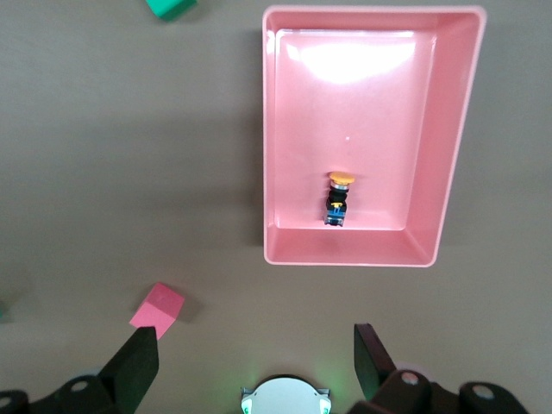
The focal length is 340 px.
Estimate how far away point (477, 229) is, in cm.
55.4
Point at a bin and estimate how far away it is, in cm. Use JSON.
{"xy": [453, 129], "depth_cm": 41.6}
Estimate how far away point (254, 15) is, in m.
0.45
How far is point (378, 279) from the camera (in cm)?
59.6
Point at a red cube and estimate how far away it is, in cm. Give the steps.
Location: (157, 311)
Edge pixels: (142, 301), (173, 321)
Apparent size = sqrt((173 - 142)^2 + (321 - 301)^2) = 37 px
Physical size ≈ 6.3 cm
Depth = focal length * physical size / apparent size = 340 * 6.3 / 37 = 57.9 cm
